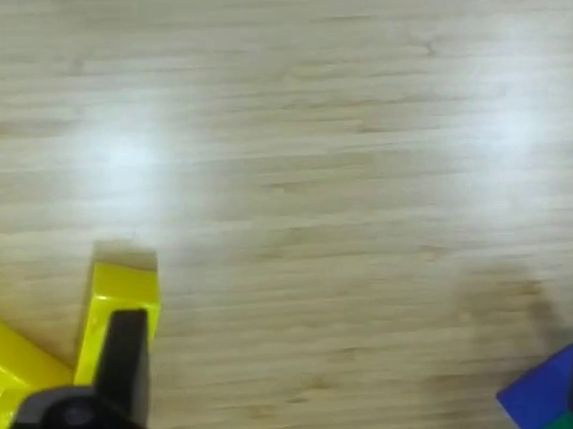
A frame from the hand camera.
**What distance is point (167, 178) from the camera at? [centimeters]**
Its depth is about 37.1 centimeters.

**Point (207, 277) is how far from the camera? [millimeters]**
I'd say 392 millimeters.

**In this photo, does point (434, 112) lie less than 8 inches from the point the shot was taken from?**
No.

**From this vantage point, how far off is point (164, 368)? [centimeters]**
Maybe 40.5 centimeters.

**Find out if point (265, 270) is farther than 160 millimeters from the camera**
Yes.

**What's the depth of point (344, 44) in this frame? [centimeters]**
36.5 centimeters, roughly.

